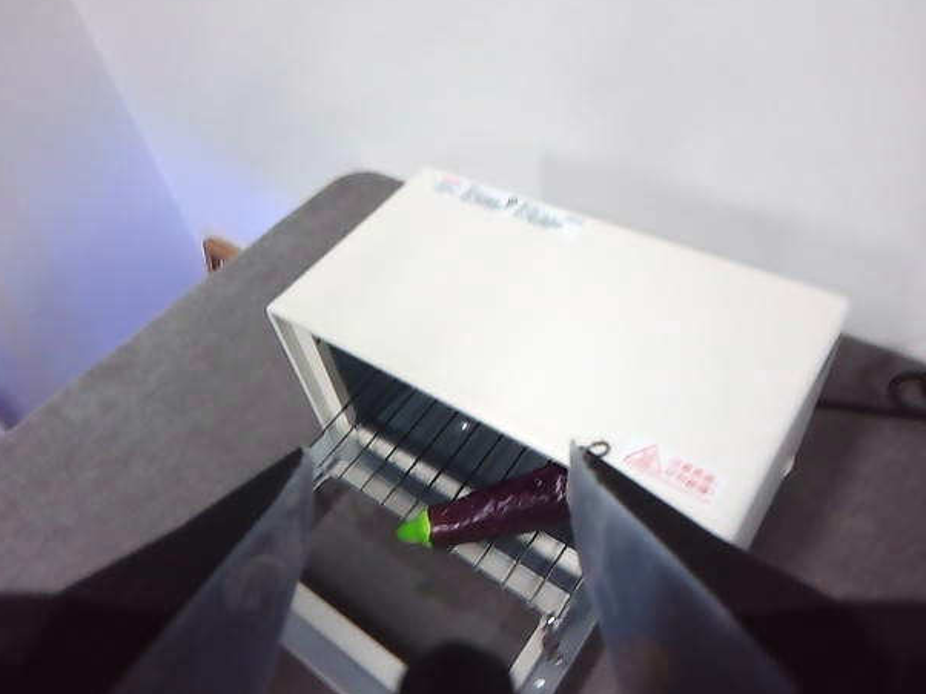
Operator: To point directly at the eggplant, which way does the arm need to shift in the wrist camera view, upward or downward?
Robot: down
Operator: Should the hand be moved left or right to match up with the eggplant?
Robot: right
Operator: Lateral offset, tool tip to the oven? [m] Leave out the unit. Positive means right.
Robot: 0.099
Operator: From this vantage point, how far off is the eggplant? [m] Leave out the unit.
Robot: 0.483
